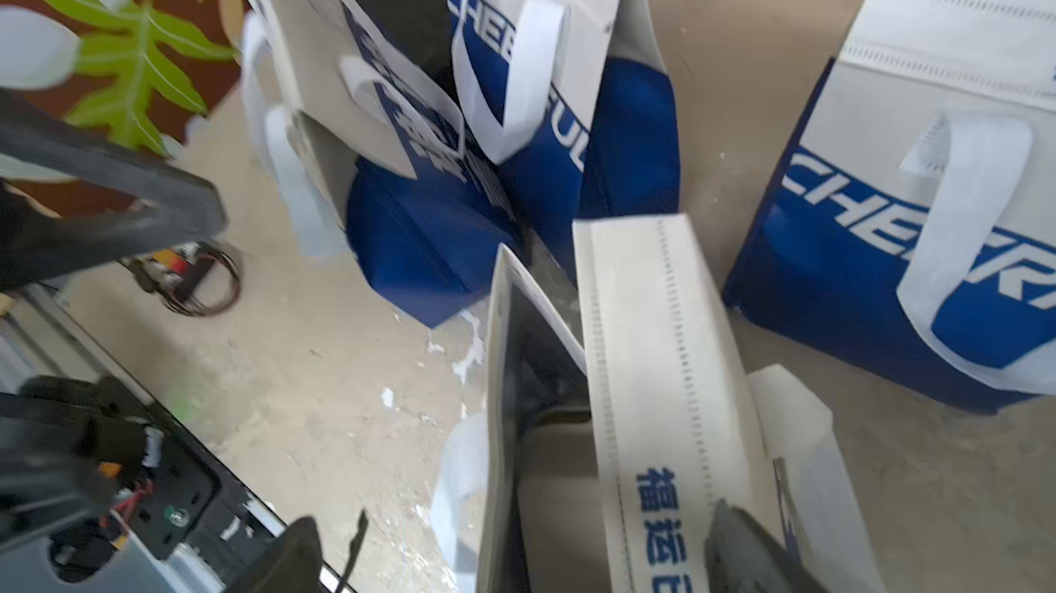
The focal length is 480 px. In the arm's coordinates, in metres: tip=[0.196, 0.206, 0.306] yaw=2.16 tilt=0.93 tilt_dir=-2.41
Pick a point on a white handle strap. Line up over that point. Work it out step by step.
White handle strap: pixel (320, 239)
Going straight down, the gripper lands at: (595, 525)
Error right in the picture ≈ -0.161 m
Error up in the picture ≈ 0.158 m
Picture right, in the arm's axes = (cos(yaw), sin(yaw)) = (cos(2.16), sin(2.16)) = (-0.556, 0.831)
Picture up, in the arm's axes = (-sin(yaw), cos(yaw)) = (-0.831, -0.556)
Move = error right · picture right + error up · picture up = -0.161 · (-0.556, 0.831) + 0.158 · (-0.831, -0.556) = (-0.042, -0.222) m
Goal = tip + move = (0.196, 0.206) + (-0.042, -0.222) = (0.154, -0.016) m
Distance to move = √((-0.042)² + (-0.222)²) = 0.226 m
Lined up to begin with (within 0.02 m)? 0.226 ≥ 0.02, so no
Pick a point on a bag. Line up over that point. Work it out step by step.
Bag: pixel (970, 245)
Going straight down, the gripper lands at: (595, 525)
Error right in the picture ≈ 0.181 m
Error up in the picture ≈ 0.107 m
Picture right, in the arm's axes = (cos(yaw), sin(yaw)) = (cos(2.16), sin(2.16)) = (-0.556, 0.831)
Picture up, in the arm's axes = (-sin(yaw), cos(yaw)) = (-0.831, -0.556)
Move = error right · picture right + error up · picture up = 0.181 · (-0.556, 0.831) + 0.107 · (-0.831, -0.556) = (-0.190, 0.091) m
Goal = tip + move = (0.196, 0.206) + (-0.190, 0.091) = (0.006, 0.297) m
Distance to move = √((-0.190)² + 0.091²) = 0.211 m
Lined up to begin with (within 0.02 m)? 0.211 ≥ 0.02, so no
